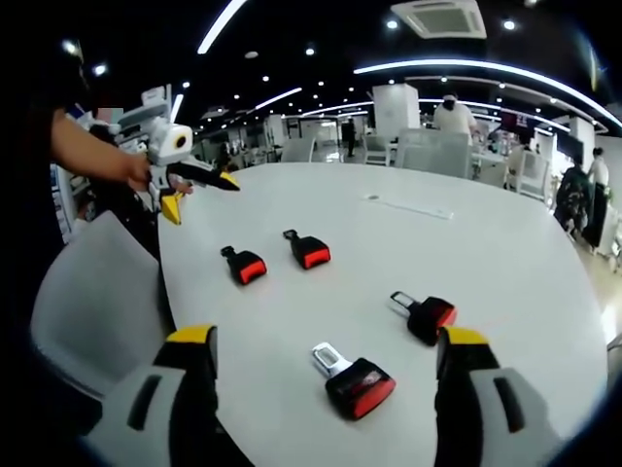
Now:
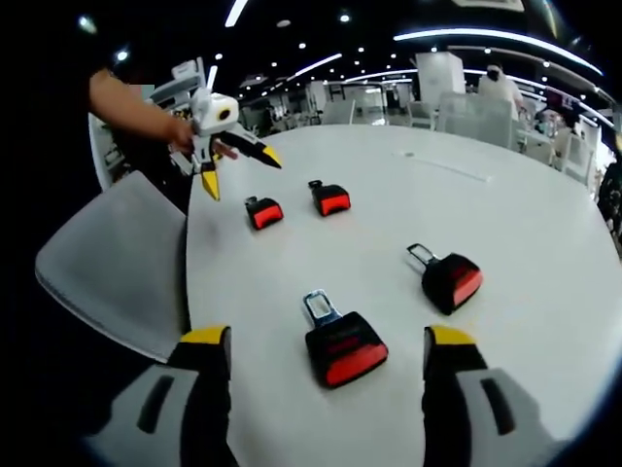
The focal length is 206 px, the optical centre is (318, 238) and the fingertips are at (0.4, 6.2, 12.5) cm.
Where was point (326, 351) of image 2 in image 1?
[346, 393]
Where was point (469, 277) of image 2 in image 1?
[447, 315]
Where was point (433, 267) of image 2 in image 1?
[416, 310]
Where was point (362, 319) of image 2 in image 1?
[370, 362]
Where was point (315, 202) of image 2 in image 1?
[295, 255]
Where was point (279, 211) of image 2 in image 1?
[263, 266]
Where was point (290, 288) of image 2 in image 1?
[293, 343]
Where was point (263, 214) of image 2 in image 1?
[248, 270]
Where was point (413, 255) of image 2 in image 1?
[396, 301]
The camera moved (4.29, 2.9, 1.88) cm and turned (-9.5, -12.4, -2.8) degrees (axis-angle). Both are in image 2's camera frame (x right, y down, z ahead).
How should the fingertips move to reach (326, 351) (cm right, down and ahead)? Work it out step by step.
Same point in image 1: (346, 393)
Lens distortion: too large to triangulate
Depth ≈ 11.6 cm
Right of the camera ≈ 0.5 cm
Down from the camera ≈ 7.2 cm
Offset = (right, down, depth) − fingertips = (0.5, 7.2, 11.6) − (0.4, 6.2, 12.5) = (0.1, 1.0, -0.9) cm
Between the fingers? yes
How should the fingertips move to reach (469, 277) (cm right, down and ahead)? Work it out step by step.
Same point in image 1: (447, 315)
Lens distortion: large, but it has little effect on this depth
With the camera's turn undone = (447, 315) rotated by (9.5, 12.4, 2.8) degrees = (506, 296)
Parallax in x = 506 − 469 = 37 px
Pixels from centre = 506 − 318 = 188 px
Depth = (focal length × move right − pixels from centre × move ahead) / parallax = (206 × 4.29 − 188 × 1.88) / 37 = (883.74 − 353.44) / 37 = 530.3 / 37 = 14.3 cm
Right of the camera ≈ 13.4 cm
Down from the camera ≈ 3.5 cm
Offset = (right, down, depth) − fingertips = (13.4, 3.5, 14.3) − (0.4, 6.2, 12.5) = (13.0, -2.7, 1.8) cm
Between the fingers? no
